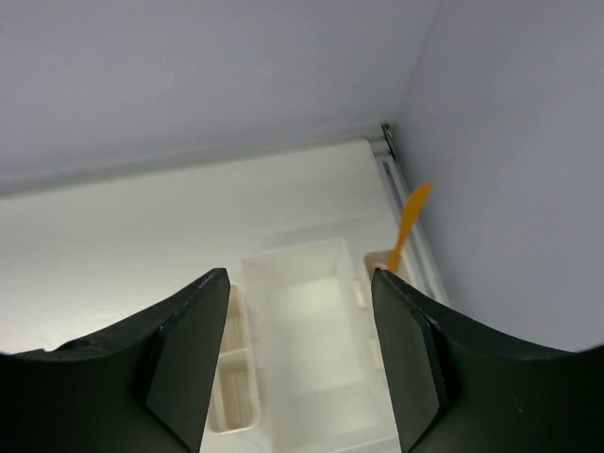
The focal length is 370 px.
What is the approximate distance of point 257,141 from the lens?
1.919ft

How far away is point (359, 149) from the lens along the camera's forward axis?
582 millimetres

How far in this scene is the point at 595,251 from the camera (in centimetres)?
29.3

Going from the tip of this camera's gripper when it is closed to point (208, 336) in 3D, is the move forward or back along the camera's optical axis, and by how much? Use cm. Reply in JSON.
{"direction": "back", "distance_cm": 2.9}

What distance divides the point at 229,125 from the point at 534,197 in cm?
39.8

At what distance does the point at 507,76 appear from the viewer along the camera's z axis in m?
0.350

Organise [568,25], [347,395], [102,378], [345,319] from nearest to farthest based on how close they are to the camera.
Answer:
1. [102,378]
2. [568,25]
3. [347,395]
4. [345,319]

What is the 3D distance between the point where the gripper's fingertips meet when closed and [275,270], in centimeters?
30.4

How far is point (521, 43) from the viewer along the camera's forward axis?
326 millimetres

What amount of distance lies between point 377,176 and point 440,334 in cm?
50.0

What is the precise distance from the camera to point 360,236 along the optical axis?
0.521 meters

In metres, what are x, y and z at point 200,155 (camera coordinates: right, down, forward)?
(-0.152, -0.108, 0.575)

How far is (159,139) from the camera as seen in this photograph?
0.538 meters

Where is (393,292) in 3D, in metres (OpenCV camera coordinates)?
(0.029, 0.021, 0.116)

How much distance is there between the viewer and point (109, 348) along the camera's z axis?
0.069 meters

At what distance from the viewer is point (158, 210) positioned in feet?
1.735

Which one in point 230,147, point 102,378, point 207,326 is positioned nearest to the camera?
point 102,378

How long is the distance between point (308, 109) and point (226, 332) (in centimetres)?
34.6

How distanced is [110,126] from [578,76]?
51.5 centimetres

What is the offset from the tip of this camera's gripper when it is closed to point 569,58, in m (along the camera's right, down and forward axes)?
(0.209, -0.150, 0.135)

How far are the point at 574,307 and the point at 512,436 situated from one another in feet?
1.121

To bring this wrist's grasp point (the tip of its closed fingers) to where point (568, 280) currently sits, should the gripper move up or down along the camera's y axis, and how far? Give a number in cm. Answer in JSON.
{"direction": "down", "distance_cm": 2.8}

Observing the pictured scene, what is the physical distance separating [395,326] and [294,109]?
0.476 m

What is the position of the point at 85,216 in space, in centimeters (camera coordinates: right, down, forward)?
(-30.2, -1.2, 52.2)

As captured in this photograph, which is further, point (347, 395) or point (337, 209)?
point (337, 209)

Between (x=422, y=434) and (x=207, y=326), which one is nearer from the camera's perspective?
(x=422, y=434)

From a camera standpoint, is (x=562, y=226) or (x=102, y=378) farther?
(x=562, y=226)
